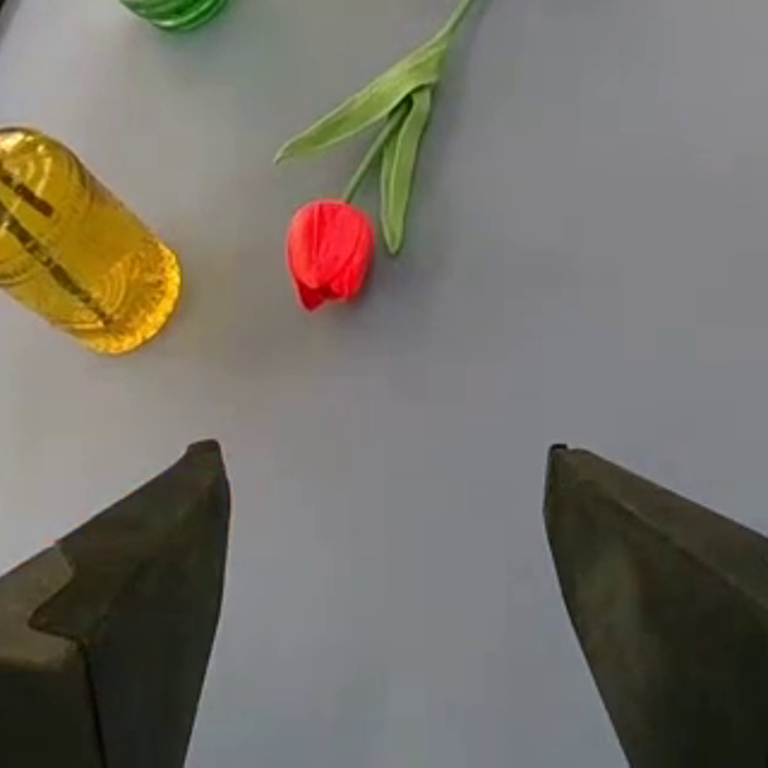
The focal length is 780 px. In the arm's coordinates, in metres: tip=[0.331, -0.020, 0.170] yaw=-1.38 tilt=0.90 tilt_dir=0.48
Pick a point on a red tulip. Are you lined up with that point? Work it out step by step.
Red tulip: at (330, 243)
Going straight down, the gripper lands at: (532, 643)
Gap right in the picture ≈ -0.056 m
Gap up in the picture ≈ 0.150 m
Picture right, in the arm's axes = (cos(yaw), sin(yaw)) = (cos(-1.38), sin(-1.38)) = (0.190, -0.982)
Picture up, in the arm's axes = (-sin(yaw), cos(yaw)) = (0.982, 0.190)
Move = gap right * picture right + gap up * picture up = -0.056 * (0.190, -0.982) + 0.150 * (0.982, 0.190) = (0.137, 0.083) m
Goal = tip + move = (0.331, -0.020) + (0.137, 0.083) = (0.468, 0.063) m
Distance to move = sqrt(0.137^2 + 0.083^2) = 0.160 m
Lined up (within 0.02 m)? 0.160 >= 0.02, so no
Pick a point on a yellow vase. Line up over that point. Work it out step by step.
Yellow vase: at (37, 229)
Going straight down, the gripper lands at: (532, 643)
Gap right in the picture ≈ -0.159 m
Gap up in the picture ≈ 0.148 m
Picture right, in the arm's axes = (cos(yaw), sin(yaw)) = (cos(-1.38), sin(-1.38)) = (0.190, -0.982)
Picture up, in the arm's axes = (-sin(yaw), cos(yaw)) = (0.982, 0.190)
Move = gap right * picture right + gap up * picture up = -0.159 * (0.190, -0.982) + 0.148 * (0.982, 0.190) = (0.115, 0.184) m
Goal = tip + move = (0.331, -0.020) + (0.115, 0.184) = (0.446, 0.164) m
Distance to move = sqrt(0.115^2 + 0.184^2) = 0.217 m
Already lined up (within 0.02 m)? 0.217 >= 0.02, so no
